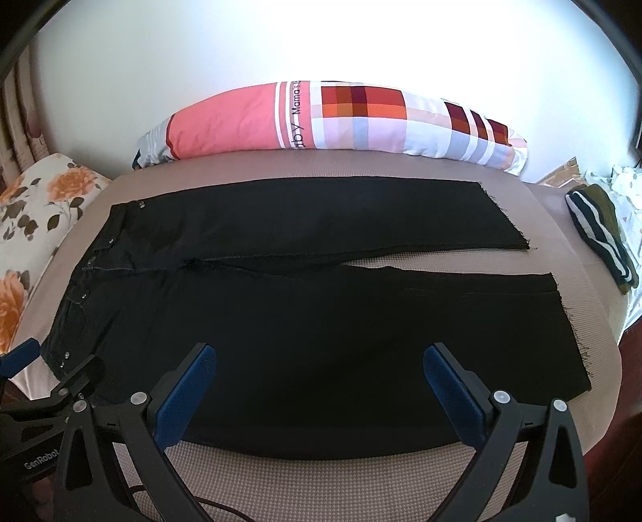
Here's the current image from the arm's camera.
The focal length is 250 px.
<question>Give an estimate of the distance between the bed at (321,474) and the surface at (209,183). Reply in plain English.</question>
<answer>roughly 48.6 centimeters</answer>
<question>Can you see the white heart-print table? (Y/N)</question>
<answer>N</answer>
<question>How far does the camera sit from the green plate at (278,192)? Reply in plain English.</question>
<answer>I don't see any green plate in this image.</answer>
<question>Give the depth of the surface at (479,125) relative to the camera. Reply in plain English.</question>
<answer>Estimated at 40.9 centimeters.</answer>
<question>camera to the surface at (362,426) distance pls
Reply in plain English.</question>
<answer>The depth is 17.1 centimeters.</answer>
